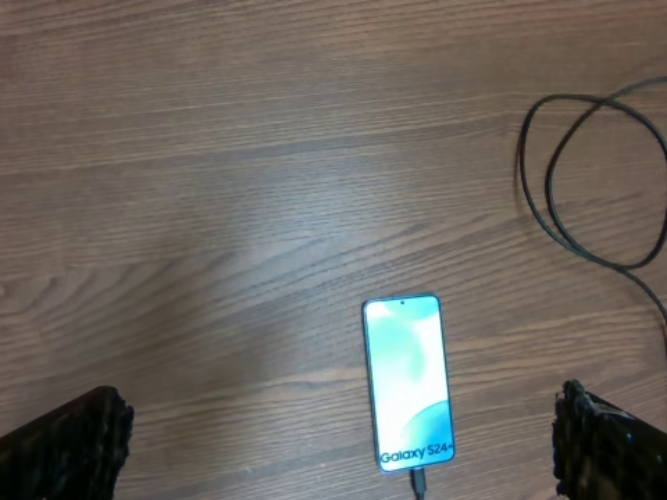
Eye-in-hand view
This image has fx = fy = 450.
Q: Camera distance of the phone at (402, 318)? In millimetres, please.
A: 424 mm.
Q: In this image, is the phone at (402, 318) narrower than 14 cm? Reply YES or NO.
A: YES.
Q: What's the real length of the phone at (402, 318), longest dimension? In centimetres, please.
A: 15.6 cm.
